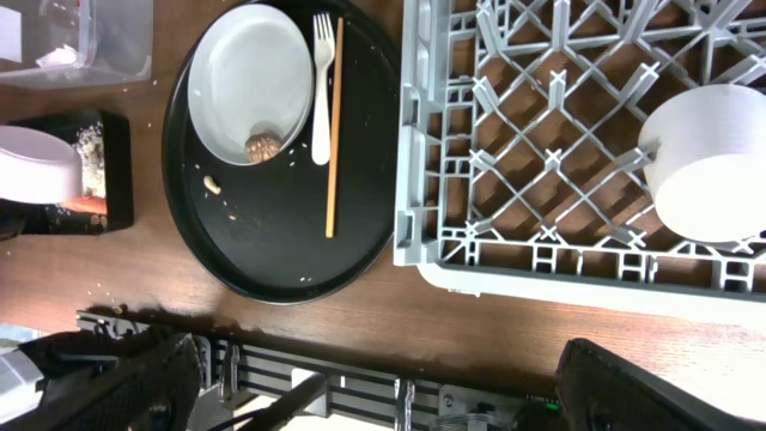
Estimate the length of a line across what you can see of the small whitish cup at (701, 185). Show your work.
Real span ~ 10.0 cm
Edge pixels: (701, 87), (701, 241)
Apparent span = 241 - 87 = 154 px
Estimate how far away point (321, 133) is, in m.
0.436
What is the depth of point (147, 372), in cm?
7.4
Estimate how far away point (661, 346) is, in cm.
32.3
